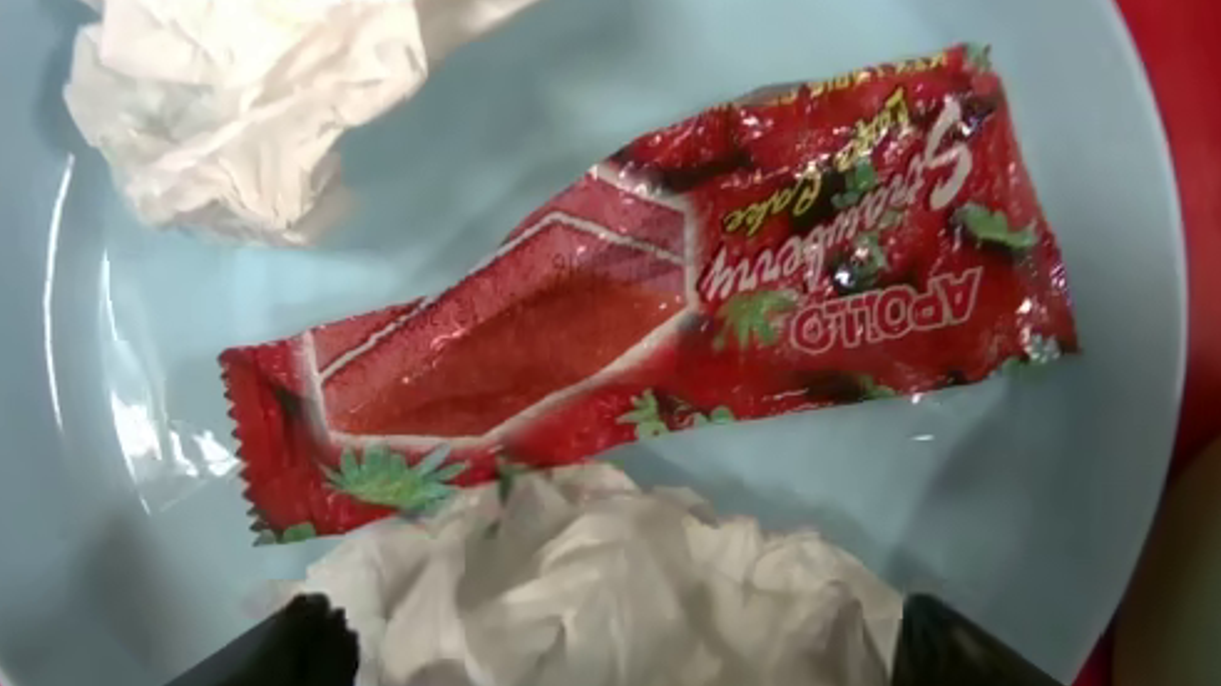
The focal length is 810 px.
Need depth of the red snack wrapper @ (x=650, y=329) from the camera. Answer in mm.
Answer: That's 122 millimeters.
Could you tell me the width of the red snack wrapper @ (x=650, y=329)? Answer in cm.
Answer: About 4.2 centimeters across.
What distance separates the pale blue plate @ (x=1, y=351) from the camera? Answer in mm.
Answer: Roughly 109 millimeters.
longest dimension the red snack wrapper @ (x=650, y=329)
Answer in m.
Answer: Around 0.132 meters long.
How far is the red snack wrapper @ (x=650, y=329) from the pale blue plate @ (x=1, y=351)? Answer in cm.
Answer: Approximately 9.0 centimeters.
